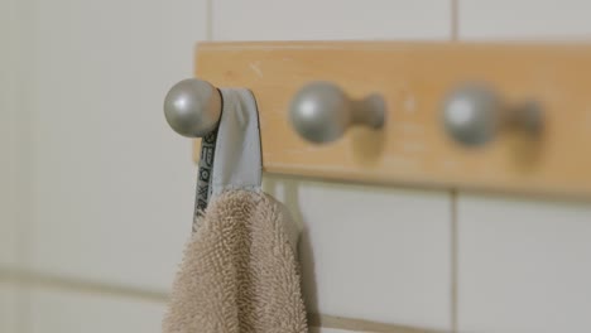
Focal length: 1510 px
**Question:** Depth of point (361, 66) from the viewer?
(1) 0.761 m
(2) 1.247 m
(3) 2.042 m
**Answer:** 1

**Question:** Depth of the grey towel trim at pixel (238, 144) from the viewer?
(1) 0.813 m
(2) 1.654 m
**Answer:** 1

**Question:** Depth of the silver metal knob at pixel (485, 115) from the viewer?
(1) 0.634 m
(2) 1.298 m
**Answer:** 1

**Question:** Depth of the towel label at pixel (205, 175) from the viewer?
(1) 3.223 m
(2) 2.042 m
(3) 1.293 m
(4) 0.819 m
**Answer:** 4

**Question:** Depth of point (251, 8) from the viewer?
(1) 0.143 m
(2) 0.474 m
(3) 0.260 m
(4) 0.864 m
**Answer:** 4

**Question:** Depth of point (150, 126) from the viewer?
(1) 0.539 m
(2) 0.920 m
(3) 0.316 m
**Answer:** 2

